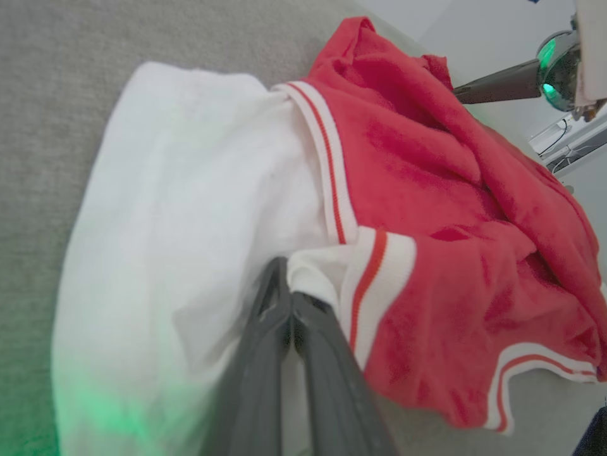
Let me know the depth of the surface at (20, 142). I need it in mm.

74 mm

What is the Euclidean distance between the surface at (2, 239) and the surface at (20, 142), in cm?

2.6 cm

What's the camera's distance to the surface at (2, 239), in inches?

2.6 in

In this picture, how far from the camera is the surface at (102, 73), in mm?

94 mm

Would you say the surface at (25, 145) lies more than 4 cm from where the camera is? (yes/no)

yes

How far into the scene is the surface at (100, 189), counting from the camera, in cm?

7.7 cm

